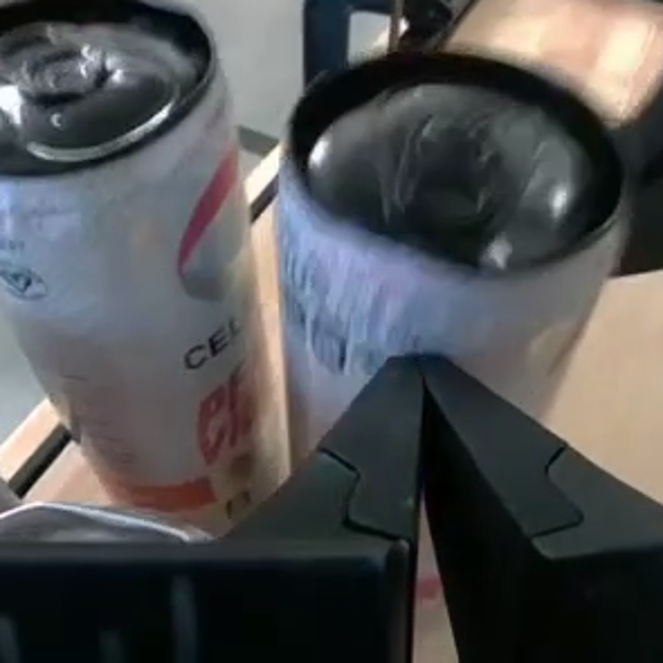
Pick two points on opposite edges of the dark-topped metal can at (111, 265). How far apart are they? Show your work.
Physical size: about 4.8 cm
Edges: (2, 304), (245, 219)
Size in the image = sqrt((245 - 2)^2 + (304 - 219)^2) = 257 px
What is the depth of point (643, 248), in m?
0.155
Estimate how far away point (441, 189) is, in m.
0.112
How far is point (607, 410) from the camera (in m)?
0.261
